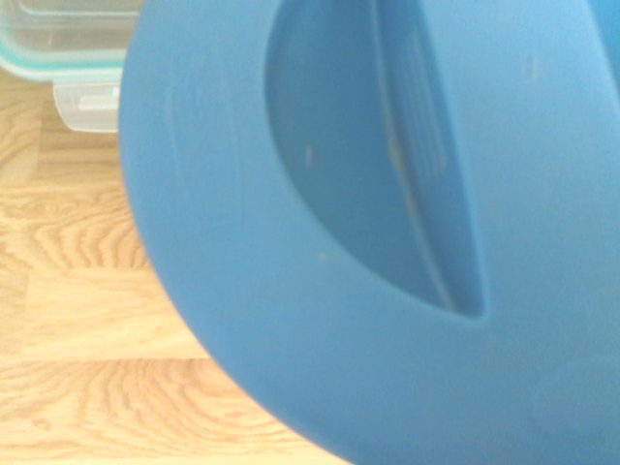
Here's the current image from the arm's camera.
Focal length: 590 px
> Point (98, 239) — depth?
Depth: 0.335 m.
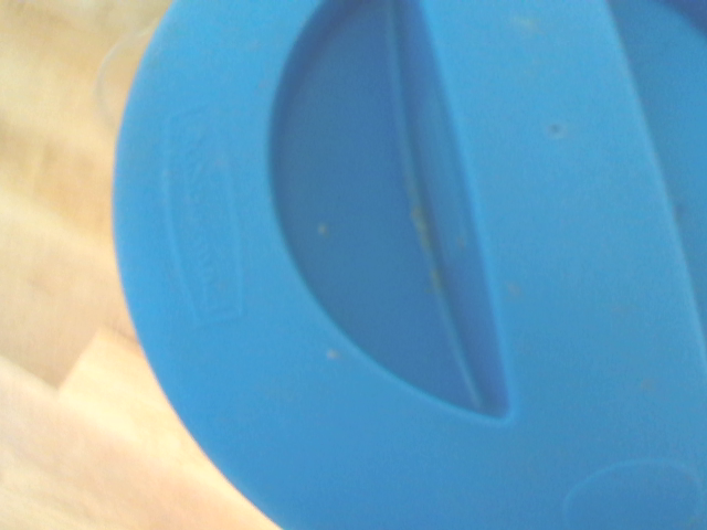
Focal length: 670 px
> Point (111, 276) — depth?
Depth: 0.449 m.
